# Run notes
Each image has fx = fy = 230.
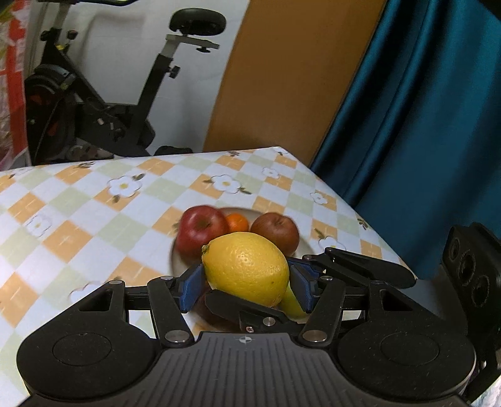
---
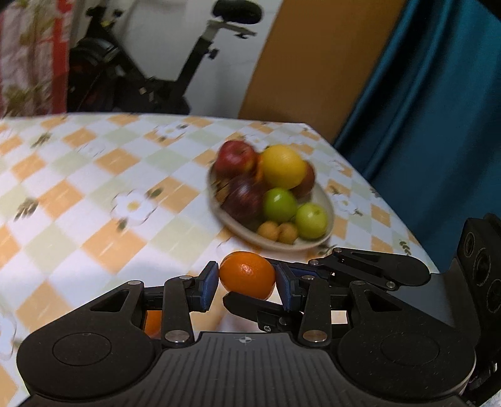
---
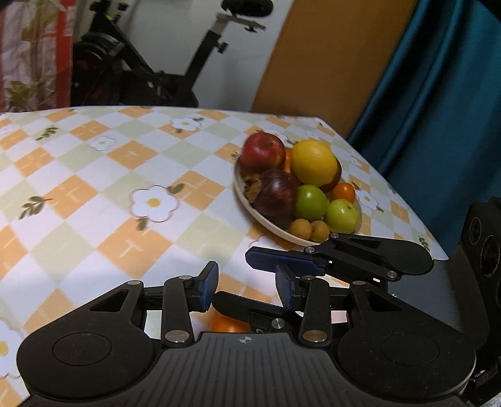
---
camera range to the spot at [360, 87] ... 55.0 centimeters
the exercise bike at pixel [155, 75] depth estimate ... 68.6 centimeters
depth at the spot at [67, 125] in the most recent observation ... 28.8 centimeters
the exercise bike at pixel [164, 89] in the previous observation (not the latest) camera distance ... 92.5 centimeters
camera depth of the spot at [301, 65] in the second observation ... 54.3 centimeters
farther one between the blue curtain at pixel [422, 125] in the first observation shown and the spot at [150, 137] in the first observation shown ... The spot at [150, 137] in the first observation shown
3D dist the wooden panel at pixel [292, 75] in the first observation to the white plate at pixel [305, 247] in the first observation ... 41.8 centimeters
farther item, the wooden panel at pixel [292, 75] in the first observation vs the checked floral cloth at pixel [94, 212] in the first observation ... The wooden panel
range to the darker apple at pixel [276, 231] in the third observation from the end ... 27.9 centimeters
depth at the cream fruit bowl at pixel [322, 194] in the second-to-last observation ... 36.7 centimeters
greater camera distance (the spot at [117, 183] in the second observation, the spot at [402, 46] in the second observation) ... The spot at [402, 46] in the second observation
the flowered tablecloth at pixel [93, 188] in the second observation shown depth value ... 25.7 centimeters
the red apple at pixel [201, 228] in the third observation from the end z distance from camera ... 24.3 centimeters
